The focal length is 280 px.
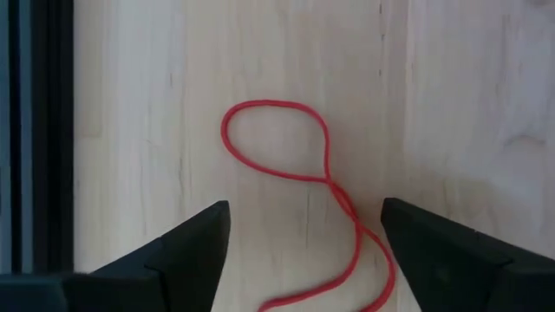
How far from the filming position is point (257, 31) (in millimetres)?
107

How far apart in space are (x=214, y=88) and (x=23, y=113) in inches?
3.58

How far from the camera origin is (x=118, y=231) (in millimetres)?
126

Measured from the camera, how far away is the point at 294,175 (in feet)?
0.352

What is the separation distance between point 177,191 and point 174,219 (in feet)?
0.041

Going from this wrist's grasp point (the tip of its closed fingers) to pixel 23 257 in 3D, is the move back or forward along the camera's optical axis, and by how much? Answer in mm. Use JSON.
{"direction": "forward", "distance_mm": 21}

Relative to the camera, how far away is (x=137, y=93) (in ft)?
0.390

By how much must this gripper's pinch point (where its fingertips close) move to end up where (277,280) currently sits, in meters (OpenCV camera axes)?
(-0.011, 0.029, 0.002)

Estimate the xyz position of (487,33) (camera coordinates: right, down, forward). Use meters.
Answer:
(0.068, -0.042, 0.091)

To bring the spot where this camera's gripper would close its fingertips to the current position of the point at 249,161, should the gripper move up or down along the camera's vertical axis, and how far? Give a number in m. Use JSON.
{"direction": "up", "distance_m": 0.018}

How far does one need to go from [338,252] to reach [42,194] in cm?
13.6

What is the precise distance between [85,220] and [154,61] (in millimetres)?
80

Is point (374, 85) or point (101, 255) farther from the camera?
point (101, 255)

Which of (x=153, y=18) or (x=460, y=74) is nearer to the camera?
(x=460, y=74)

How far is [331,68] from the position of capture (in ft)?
0.335

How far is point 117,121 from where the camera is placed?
0.122m

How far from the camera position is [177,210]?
0.119 meters

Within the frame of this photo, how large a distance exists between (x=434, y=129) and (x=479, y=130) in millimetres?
14

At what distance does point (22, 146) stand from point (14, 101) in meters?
0.021

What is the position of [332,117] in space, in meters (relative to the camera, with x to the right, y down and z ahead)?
(0.019, -0.015, 0.103)

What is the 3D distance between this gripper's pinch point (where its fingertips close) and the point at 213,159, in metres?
0.042

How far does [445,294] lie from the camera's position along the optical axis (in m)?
0.073

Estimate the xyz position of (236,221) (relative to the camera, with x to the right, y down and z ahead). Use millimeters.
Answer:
(-18, 25, 114)

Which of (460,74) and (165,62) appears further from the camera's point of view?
(165,62)

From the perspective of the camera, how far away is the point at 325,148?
105 millimetres
